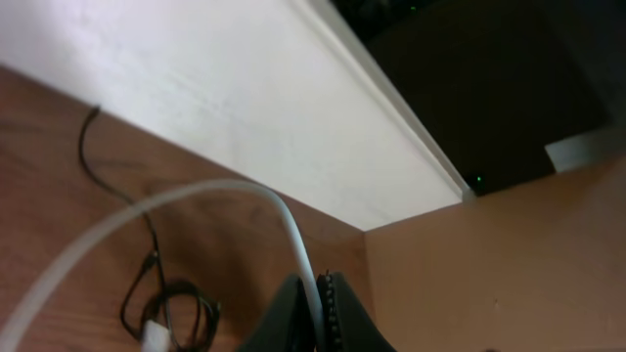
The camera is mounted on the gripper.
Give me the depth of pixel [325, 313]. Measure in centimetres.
About 7.9 centimetres.

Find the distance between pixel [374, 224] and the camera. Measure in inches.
About 43.9 inches.

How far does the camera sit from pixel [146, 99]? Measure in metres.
About 0.503 metres.

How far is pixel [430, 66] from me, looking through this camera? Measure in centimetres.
About 65.5 centimetres.

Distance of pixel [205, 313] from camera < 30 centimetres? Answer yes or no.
No.

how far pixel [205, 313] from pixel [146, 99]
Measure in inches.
About 14.6 inches.

